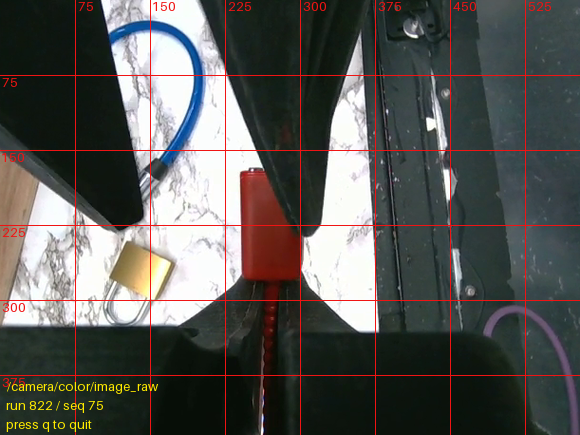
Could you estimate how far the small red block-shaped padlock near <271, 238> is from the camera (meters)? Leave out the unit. 0.102
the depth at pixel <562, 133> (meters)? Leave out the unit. 0.438
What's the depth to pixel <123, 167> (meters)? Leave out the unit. 0.108
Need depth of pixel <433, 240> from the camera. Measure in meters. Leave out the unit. 0.435
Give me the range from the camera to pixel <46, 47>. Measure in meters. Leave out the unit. 0.083
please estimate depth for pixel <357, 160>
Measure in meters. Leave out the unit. 0.460
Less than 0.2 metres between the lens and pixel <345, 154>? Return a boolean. False
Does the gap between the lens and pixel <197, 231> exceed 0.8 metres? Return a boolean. False
